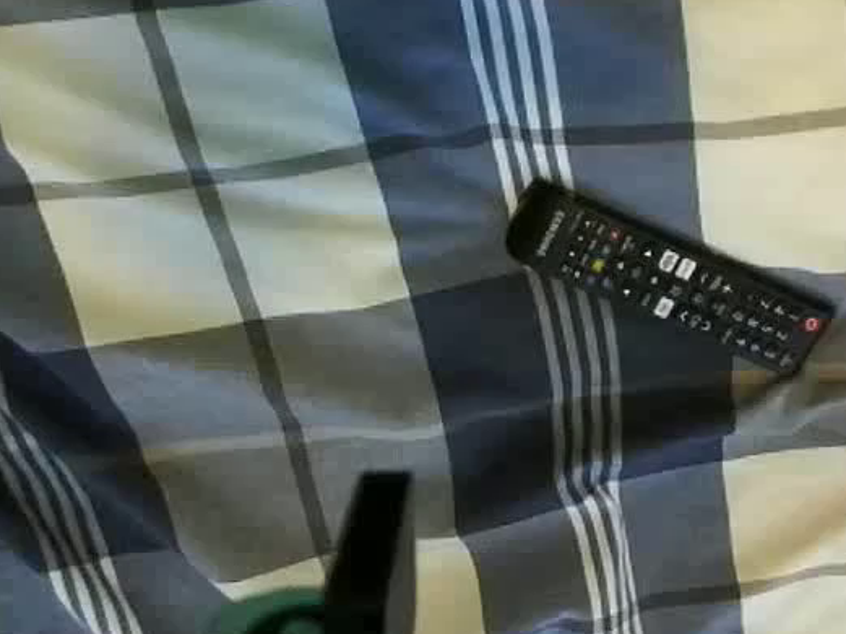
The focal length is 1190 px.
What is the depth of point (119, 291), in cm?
57.5
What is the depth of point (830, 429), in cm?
64.8
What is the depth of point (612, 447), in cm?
65.1
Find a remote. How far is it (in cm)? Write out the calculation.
Position in the image: (671, 282)
Edges: (515, 214), (816, 341)
Apparent size = √((816 - 515)² + (341 - 214)²) = 327 px
Real size ≈ 16.9 cm
Distance = focal length × real size / apparent size = 1190 × 16.9 / 327 = 61.5 cm
